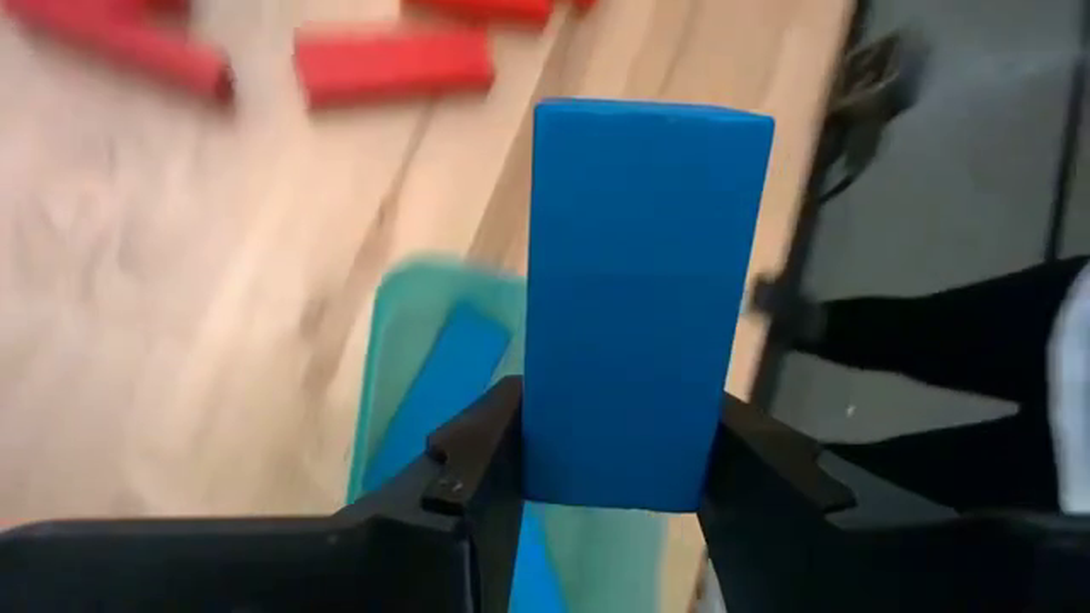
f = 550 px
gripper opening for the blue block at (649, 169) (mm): 30
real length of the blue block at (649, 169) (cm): 6.1
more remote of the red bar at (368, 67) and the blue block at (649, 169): red bar
